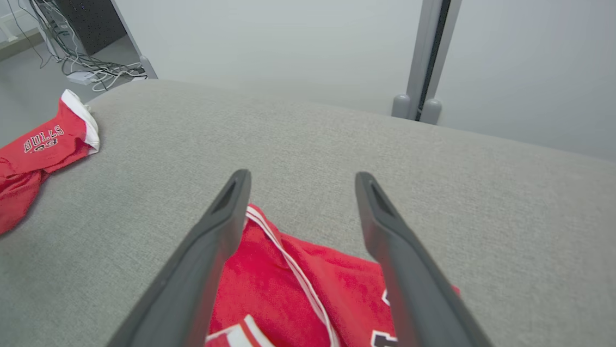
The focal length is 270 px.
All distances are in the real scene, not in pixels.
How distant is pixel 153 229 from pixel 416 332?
11.45 inches

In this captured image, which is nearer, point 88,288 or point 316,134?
point 88,288

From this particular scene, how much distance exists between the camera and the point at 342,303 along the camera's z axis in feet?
0.654

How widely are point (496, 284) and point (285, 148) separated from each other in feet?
0.846

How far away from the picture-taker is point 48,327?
0.234m

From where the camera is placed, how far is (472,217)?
0.257 metres

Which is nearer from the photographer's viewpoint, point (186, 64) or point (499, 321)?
point (499, 321)

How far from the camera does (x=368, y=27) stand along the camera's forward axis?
56.1 cm

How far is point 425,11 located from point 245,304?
0.572m

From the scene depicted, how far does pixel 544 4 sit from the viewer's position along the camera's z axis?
0.406 metres

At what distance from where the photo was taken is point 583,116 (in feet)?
1.600

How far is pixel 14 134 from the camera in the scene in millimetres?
1290

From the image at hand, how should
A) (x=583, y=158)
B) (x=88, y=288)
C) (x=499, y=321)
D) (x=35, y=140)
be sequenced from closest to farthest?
(x=499, y=321) → (x=88, y=288) → (x=583, y=158) → (x=35, y=140)

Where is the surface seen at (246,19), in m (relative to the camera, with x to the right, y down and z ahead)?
(-0.161, -0.404, 0.681)

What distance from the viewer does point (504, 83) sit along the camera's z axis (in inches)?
20.33

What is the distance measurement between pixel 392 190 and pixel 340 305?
0.136 m

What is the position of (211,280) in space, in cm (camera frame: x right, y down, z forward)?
(-2.6, 2.8, 7.1)

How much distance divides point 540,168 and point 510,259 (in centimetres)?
14.4

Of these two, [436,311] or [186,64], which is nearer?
[436,311]

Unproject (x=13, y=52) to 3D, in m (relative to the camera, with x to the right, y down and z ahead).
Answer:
(-2.207, -0.903, 1.828)

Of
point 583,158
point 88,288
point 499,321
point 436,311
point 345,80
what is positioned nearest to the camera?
point 436,311

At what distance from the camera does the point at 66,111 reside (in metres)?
0.434

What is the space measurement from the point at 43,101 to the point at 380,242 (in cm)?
213.7
